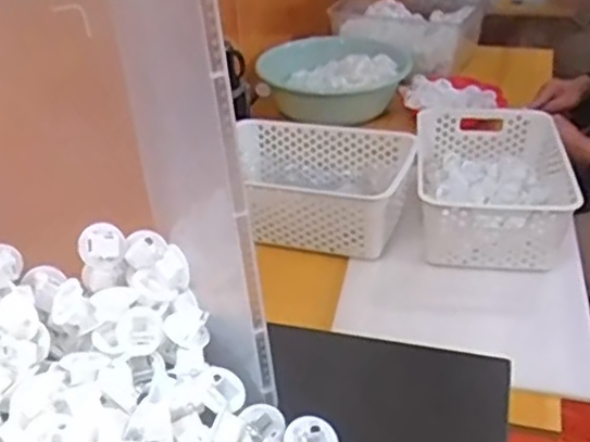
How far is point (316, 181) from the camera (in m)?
1.078
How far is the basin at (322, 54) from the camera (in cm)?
149.5
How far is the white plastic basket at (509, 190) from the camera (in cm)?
111.0
